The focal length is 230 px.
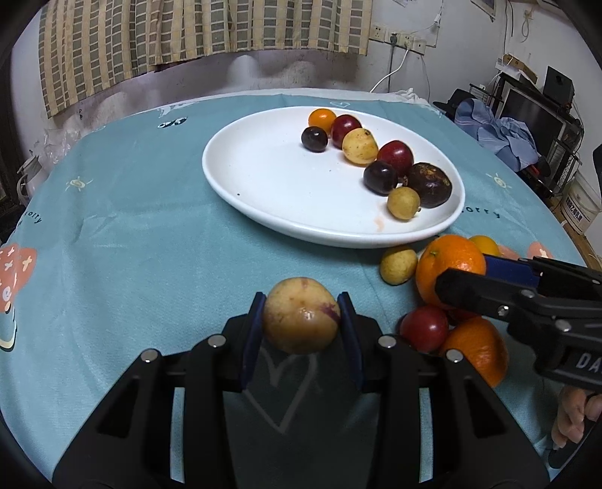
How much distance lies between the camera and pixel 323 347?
3.96 inches

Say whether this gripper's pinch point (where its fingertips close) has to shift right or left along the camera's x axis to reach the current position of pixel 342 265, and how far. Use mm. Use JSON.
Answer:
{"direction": "right", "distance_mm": 28}

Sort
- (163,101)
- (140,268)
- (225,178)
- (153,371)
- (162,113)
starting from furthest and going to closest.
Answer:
(163,101), (162,113), (225,178), (140,268), (153,371)

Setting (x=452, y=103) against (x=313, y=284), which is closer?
(x=313, y=284)

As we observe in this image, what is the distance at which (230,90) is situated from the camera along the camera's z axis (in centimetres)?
79.4

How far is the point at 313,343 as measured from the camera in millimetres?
98

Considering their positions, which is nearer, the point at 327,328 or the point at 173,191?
the point at 327,328

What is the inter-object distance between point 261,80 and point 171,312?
98.2 centimetres

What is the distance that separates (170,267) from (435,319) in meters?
0.168

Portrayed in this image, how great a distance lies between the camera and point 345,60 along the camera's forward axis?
30.94 inches

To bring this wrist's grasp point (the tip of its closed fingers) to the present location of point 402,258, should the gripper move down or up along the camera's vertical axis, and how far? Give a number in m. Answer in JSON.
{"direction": "up", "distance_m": 0.023}

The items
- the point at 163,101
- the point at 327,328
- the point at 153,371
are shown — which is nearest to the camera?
the point at 153,371

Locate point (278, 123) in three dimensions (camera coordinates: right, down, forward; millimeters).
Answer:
(-28, -147, 268)

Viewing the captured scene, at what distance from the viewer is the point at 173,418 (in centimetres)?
7.8

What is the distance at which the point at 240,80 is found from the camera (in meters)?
0.771

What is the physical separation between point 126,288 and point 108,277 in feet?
0.080

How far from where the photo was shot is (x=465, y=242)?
4.18 inches

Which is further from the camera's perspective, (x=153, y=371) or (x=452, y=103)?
(x=452, y=103)

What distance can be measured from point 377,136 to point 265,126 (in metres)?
0.147

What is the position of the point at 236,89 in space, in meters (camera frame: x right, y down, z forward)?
(-0.270, -0.628, 0.798)

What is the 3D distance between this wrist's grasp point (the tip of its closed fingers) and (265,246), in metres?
0.048

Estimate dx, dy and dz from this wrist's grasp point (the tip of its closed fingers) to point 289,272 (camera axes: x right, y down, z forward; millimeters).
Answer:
(-7, -14, 16)

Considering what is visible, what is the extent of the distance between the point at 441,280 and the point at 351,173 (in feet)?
0.506

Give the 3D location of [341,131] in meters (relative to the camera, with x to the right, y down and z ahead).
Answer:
(0.045, -0.120, 0.236)

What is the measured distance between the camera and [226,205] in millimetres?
184

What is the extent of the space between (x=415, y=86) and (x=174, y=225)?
1.283 metres

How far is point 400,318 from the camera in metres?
0.127
